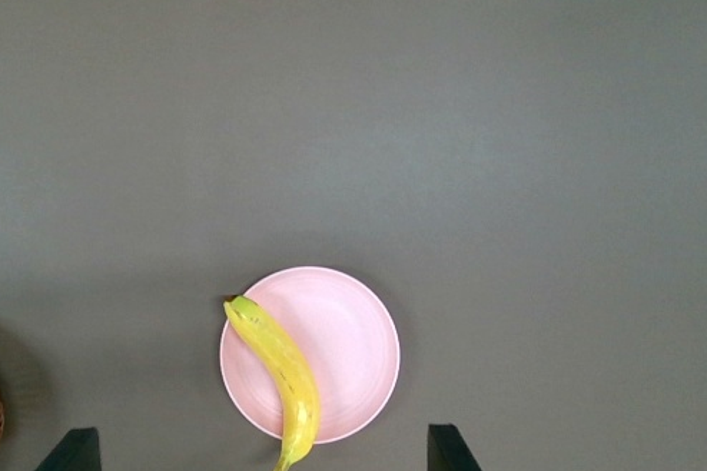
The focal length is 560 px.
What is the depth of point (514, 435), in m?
0.62
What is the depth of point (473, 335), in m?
0.62
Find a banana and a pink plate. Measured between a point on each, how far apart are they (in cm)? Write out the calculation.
Banana: at (255, 325), depth ≈ 57.5 cm
Pink plate: at (344, 331), depth ≈ 62.1 cm
Difference in the image plane ≈ 9.7 cm
Depth difference = 62.1 - 57.5 = 4.6 cm
Straight-line distance = √(difference in the image plane² + depth difference²) = √(9.7² + 4.6²) = 10.7 cm
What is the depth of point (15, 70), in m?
0.63
